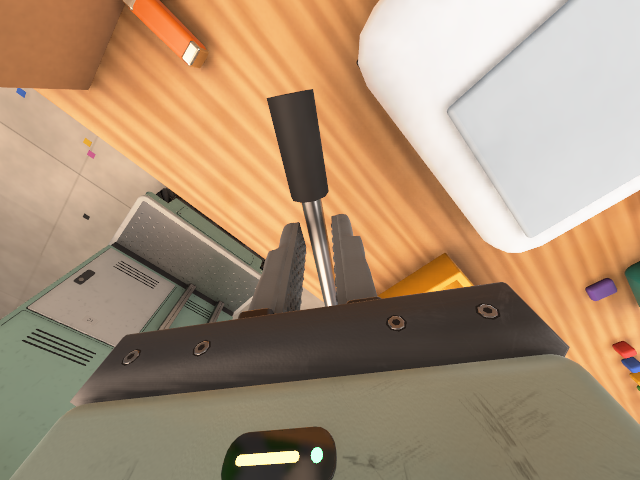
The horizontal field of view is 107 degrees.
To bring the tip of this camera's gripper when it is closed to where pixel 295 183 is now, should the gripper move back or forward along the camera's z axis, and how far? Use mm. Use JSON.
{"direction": "back", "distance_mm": 29}

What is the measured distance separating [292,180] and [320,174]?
1.5cm

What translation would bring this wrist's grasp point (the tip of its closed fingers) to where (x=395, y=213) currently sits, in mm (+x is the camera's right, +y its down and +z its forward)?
(76, -21, 83)

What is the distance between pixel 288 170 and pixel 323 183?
0.020 metres

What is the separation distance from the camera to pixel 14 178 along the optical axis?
0.954 metres

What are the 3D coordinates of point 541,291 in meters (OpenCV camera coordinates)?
(0.267, 0.062, 0.287)

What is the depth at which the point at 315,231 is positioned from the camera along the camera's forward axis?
14.4 centimetres

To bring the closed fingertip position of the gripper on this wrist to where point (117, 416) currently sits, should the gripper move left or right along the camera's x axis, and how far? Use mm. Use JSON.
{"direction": "left", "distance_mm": 42}

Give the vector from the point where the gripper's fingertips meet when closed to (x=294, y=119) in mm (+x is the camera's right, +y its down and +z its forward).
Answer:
(-10, -49, -46)

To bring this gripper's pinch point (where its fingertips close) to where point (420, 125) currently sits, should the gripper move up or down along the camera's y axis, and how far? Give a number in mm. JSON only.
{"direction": "up", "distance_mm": 68}

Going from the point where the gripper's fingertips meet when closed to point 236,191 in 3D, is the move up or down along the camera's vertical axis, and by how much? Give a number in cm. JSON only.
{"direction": "up", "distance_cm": 4.1}

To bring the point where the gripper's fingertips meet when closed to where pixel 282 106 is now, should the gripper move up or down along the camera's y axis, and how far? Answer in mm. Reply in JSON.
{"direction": "up", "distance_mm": 53}

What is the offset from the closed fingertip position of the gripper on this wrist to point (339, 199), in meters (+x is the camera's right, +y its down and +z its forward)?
(0.020, -0.034, 0.076)

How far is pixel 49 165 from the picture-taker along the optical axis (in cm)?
92.7

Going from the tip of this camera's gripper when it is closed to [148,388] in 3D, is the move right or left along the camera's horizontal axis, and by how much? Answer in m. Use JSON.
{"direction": "left", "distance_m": 0.039}

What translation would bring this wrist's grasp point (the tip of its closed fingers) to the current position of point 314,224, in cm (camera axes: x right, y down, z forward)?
(-0.2, -0.4, -1.1)

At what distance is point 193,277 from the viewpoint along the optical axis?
1.003 metres

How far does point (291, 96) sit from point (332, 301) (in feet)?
0.439

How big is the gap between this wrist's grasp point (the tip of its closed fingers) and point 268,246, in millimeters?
118

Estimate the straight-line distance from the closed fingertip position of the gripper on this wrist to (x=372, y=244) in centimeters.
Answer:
11.8
